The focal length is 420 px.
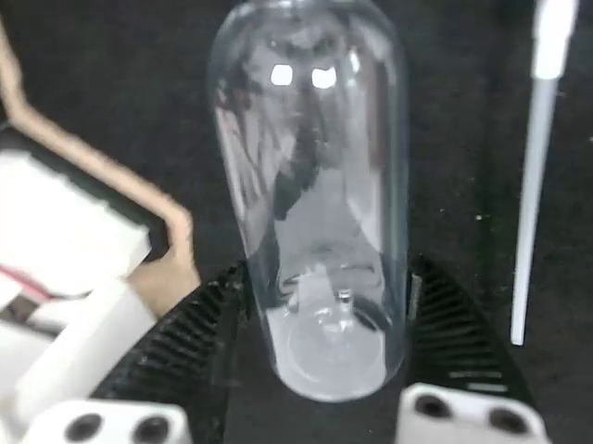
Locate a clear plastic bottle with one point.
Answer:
(310, 166)

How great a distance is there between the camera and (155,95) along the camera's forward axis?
0.141m

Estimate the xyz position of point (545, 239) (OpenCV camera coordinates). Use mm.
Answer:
(76, 6, 126)

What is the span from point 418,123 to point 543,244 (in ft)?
0.178

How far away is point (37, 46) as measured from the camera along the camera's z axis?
5.64 inches

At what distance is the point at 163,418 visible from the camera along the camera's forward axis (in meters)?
0.076

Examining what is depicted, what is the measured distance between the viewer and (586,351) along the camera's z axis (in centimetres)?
14.1

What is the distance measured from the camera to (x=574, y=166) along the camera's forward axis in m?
0.114

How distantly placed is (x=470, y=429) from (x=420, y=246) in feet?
0.228

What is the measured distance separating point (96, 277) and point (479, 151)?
0.137m

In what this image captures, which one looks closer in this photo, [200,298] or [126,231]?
[200,298]

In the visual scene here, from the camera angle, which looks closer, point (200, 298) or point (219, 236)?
point (200, 298)

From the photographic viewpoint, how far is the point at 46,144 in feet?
0.518

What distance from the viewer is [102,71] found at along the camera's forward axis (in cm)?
14.2

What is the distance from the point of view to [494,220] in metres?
0.127

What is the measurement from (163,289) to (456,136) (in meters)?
0.130

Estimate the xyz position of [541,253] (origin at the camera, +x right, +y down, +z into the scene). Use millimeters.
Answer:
(77, 11, 129)

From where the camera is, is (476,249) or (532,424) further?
(476,249)
